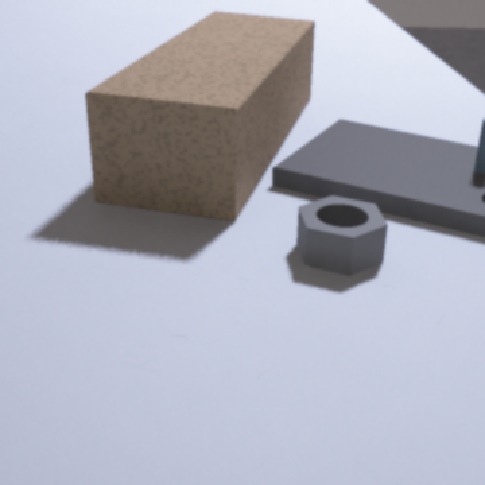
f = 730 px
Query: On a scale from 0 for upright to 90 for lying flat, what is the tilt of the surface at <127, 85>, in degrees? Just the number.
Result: 90
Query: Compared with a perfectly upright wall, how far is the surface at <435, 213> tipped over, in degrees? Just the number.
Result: 1
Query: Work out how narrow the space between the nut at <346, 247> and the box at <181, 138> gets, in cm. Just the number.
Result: 3.1
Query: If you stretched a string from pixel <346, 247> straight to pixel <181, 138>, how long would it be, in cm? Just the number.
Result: 8.5
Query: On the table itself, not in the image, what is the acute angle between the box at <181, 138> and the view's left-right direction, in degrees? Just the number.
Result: 75
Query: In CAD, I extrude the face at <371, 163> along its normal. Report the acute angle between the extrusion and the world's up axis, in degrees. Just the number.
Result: 0
